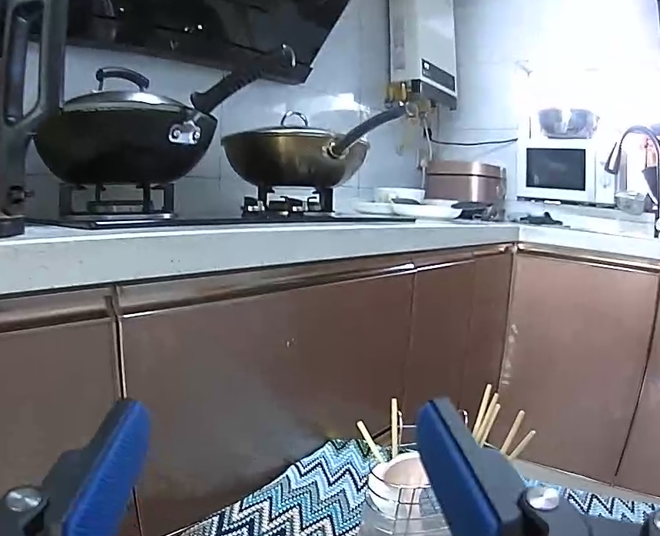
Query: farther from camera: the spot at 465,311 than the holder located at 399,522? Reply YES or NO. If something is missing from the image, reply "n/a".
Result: YES.
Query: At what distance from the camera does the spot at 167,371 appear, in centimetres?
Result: 48.4 centimetres.
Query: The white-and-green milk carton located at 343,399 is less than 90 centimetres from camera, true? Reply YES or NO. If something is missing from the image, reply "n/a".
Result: n/a
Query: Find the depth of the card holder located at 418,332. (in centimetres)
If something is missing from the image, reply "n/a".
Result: n/a
